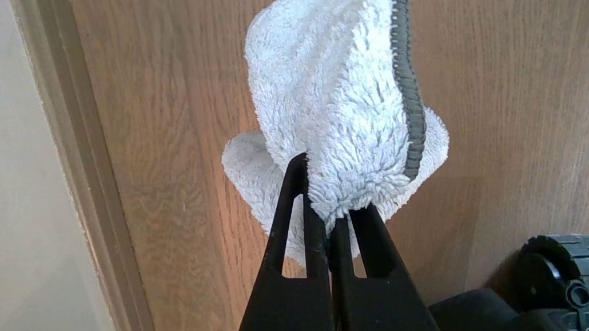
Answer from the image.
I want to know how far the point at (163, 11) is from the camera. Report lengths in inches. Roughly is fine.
roughly 16 in
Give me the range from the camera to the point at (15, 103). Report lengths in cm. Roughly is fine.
roughly 36 cm
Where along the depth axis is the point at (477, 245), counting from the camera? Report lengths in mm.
roughly 535 mm
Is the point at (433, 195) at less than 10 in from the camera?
no
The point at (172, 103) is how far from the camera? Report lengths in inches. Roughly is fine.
roughly 18 in
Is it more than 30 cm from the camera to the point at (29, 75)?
yes
